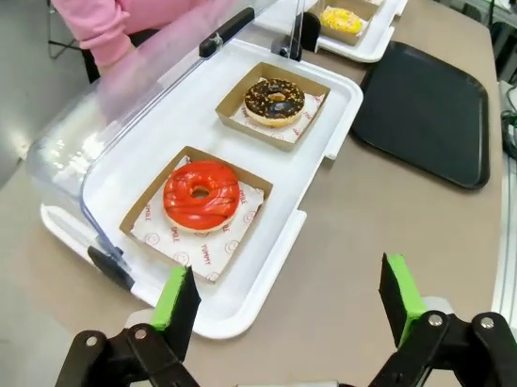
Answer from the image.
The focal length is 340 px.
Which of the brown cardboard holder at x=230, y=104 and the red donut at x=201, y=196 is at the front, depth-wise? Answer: red donut
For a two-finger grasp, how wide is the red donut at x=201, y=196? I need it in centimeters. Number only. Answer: 8.9
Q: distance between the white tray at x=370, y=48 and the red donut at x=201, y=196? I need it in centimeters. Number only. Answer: 47.7
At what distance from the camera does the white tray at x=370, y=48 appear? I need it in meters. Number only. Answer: 0.649
